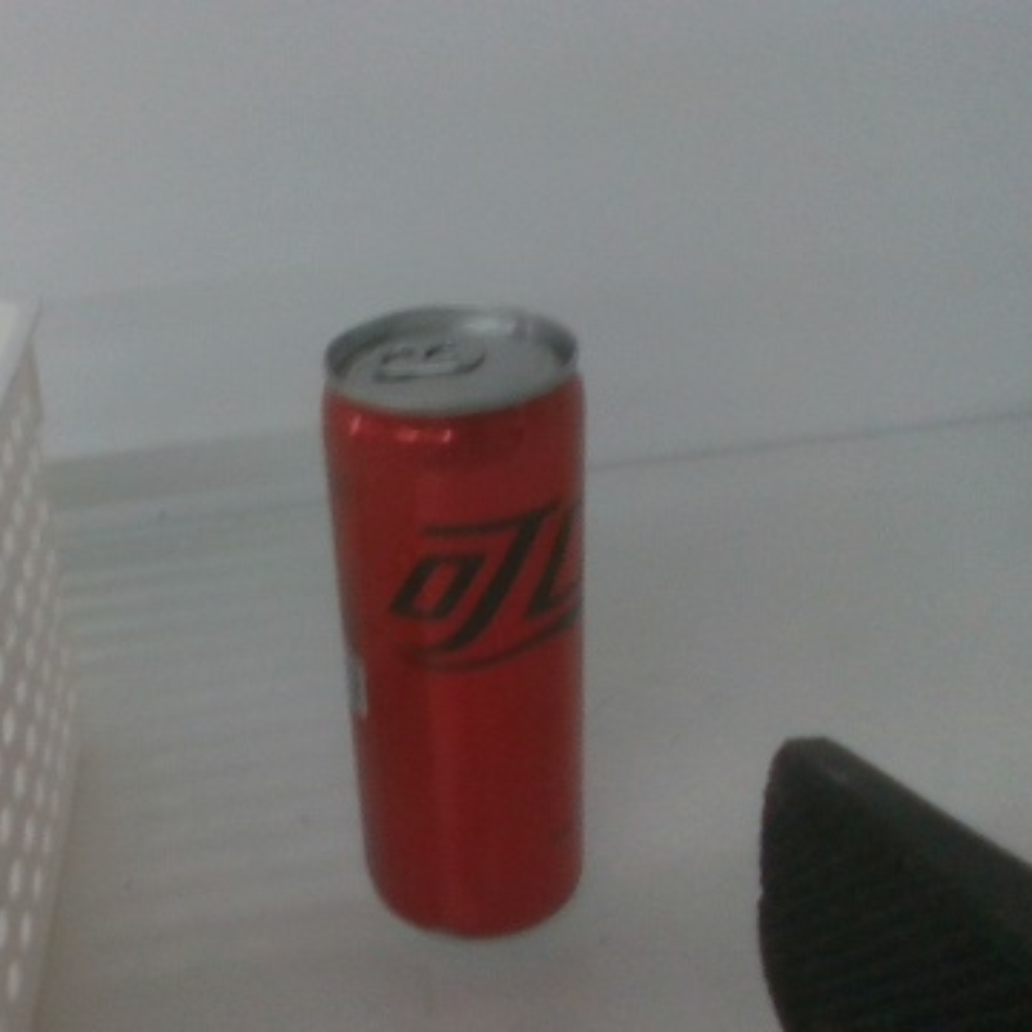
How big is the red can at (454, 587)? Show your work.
Actual size ≈ 15.1 cm
Edges: (454, 311), (454, 933)
Size in pixels = 933 - 311 = 622 px
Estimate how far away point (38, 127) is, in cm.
46.4
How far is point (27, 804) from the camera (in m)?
0.312
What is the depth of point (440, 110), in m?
0.467
